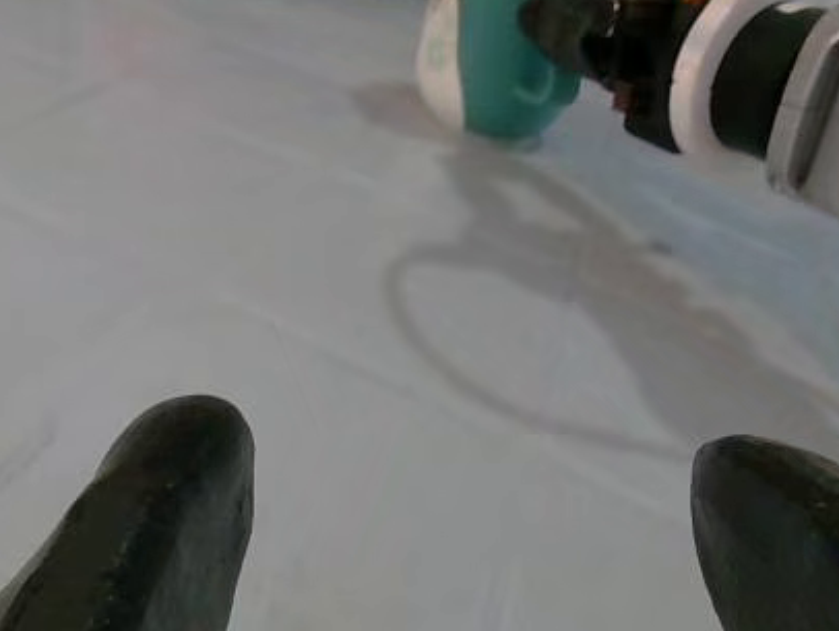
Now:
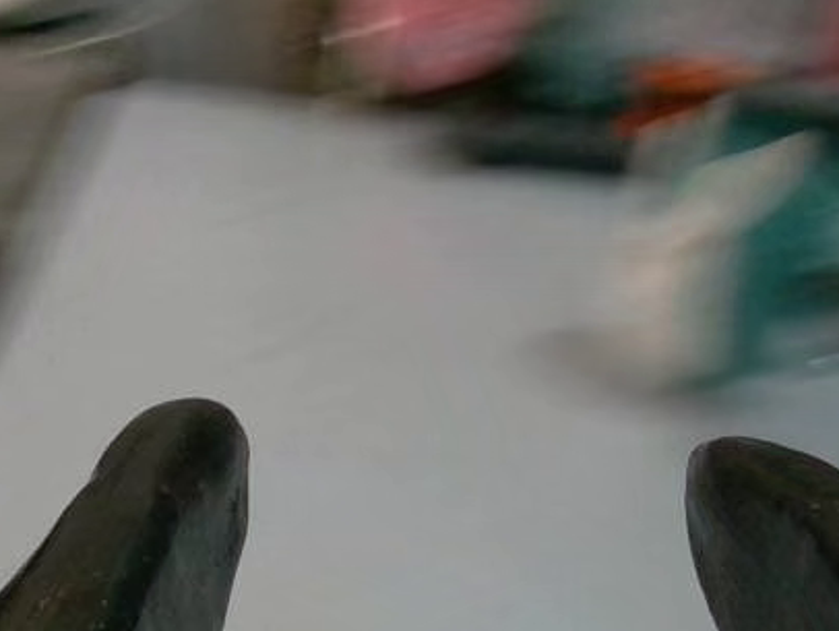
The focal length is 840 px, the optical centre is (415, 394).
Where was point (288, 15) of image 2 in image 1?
out of view
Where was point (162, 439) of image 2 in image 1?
on the gripper
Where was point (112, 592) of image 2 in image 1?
on the gripper
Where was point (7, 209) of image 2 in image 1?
out of view
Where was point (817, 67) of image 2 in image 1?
out of view
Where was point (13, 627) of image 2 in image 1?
on the gripper
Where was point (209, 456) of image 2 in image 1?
on the gripper
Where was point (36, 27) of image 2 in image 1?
out of view
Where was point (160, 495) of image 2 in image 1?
on the gripper
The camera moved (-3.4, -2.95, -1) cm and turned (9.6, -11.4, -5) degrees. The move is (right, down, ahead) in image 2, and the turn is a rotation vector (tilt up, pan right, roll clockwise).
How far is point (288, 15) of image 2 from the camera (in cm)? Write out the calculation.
Same point in image 1: out of view, so can't triangulate
Depth ≈ 97.9 cm
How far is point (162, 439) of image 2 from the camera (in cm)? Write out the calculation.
Same point in image 1: it moves with the camera, so can't triangulate
Depth ≈ 8.7 cm
